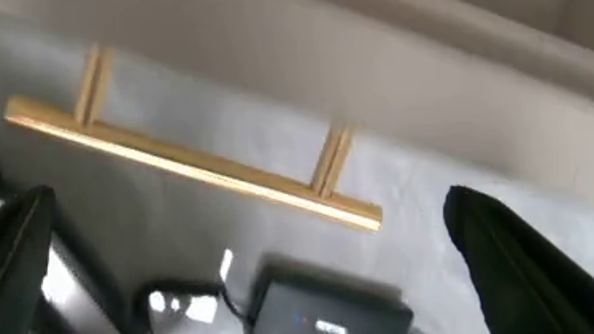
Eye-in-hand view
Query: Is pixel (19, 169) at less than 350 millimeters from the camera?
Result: Nope
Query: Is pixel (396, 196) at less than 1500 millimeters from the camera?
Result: Yep
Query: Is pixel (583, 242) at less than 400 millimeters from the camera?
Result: Nope
